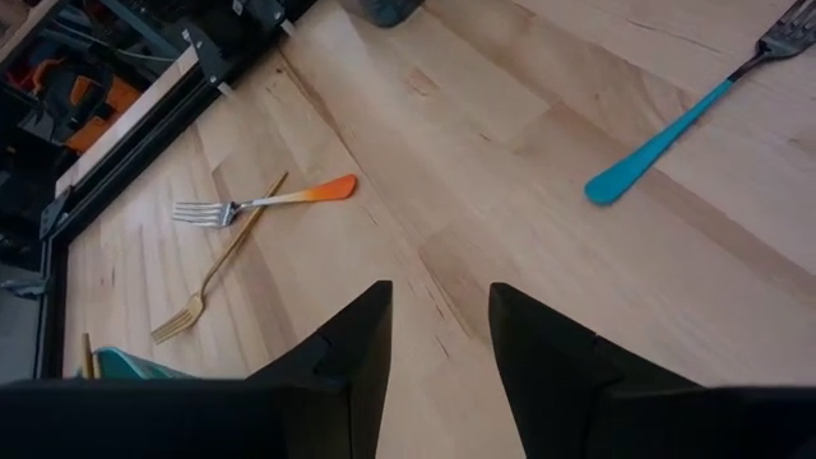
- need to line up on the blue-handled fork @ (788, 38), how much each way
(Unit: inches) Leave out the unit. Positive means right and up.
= [+7.6, +3.1]
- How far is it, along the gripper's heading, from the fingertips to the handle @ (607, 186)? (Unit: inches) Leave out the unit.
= 5.3
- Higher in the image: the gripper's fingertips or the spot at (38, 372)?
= the gripper's fingertips
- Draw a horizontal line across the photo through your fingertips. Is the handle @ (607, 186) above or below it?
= above
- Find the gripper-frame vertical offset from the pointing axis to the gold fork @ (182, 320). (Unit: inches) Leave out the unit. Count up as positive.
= -5.6
